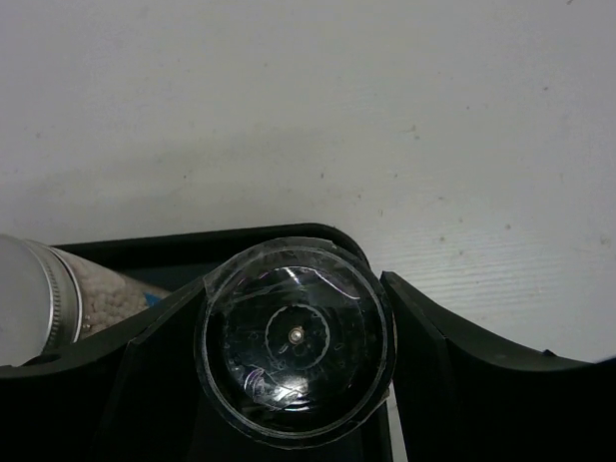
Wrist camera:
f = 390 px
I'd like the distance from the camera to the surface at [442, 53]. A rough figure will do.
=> Approx. 0.31 meters.
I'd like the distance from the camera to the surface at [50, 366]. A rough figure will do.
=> Approx. 0.07 meters.
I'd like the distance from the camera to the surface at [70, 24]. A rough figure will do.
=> Approx. 0.35 meters.
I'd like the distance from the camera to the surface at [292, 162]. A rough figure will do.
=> Approx. 0.29 meters.
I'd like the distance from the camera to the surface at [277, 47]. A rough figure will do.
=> Approx. 0.33 meters.
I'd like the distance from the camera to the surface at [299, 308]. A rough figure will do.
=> Approx. 0.12 meters.
